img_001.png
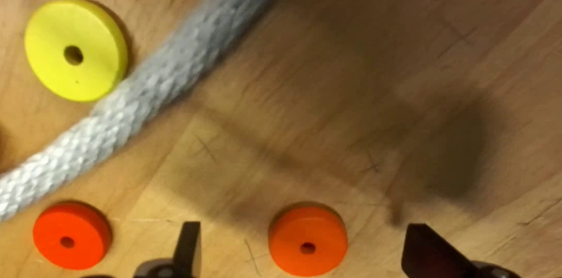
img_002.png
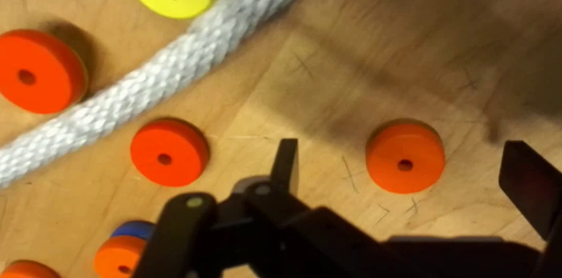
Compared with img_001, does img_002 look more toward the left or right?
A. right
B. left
B
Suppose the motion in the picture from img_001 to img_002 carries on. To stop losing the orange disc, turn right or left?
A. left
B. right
B
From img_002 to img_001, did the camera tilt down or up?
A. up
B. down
A
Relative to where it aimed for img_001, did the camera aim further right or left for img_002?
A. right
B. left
B
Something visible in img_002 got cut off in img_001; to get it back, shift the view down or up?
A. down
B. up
A
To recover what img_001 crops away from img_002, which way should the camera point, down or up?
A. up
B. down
B
